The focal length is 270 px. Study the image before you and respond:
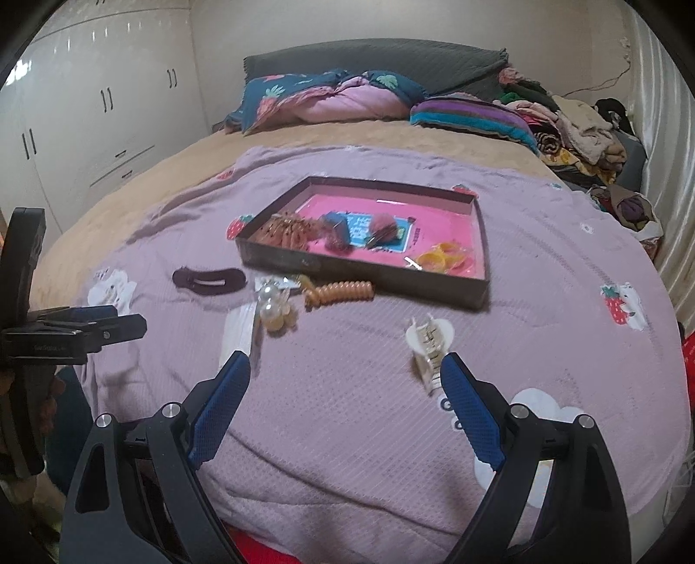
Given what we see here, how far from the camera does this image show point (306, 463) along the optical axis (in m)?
0.164

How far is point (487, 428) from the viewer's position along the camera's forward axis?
0.222 ft

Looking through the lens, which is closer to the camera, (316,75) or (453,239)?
(453,239)

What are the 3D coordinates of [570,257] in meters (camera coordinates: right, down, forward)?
(0.348, -0.042, 0.301)

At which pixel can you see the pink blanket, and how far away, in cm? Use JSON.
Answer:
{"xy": [348, 391], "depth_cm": 20.9}

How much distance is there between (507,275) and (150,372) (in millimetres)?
429

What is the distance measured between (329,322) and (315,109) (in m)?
1.281

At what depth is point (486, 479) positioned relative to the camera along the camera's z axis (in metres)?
0.142

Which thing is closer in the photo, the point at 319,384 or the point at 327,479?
the point at 327,479

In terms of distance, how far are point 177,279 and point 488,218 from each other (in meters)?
0.476

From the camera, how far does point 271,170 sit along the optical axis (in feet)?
1.943

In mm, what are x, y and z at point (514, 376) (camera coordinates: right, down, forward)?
(154, 84, 197)

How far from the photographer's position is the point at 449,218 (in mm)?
399

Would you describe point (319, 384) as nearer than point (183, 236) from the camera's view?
Yes

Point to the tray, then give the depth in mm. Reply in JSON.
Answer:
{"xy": [269, 256], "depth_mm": 311}

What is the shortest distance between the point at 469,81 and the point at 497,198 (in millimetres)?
1729

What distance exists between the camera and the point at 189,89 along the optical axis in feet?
6.054

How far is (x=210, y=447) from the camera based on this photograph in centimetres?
6.7

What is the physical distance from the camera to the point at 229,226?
1.368 ft
